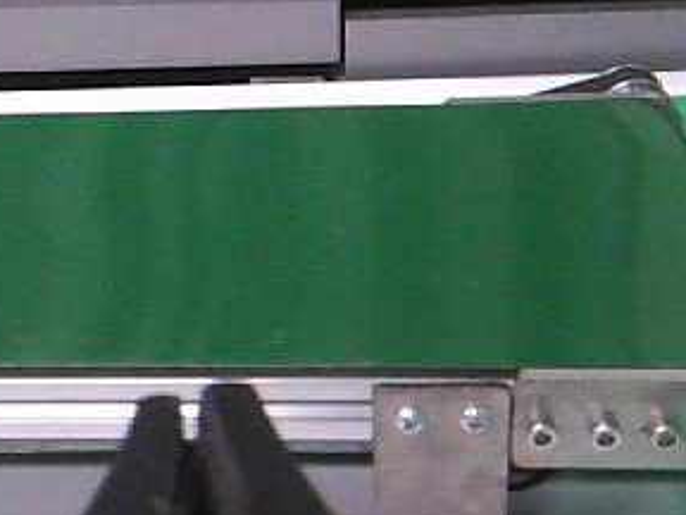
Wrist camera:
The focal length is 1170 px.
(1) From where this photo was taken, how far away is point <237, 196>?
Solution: 37.1 cm.
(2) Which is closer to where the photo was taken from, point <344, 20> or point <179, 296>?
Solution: Point <179, 296>.
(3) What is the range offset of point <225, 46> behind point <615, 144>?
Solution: 20.2 cm.
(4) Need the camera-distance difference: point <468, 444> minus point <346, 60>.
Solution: -30.9 cm.
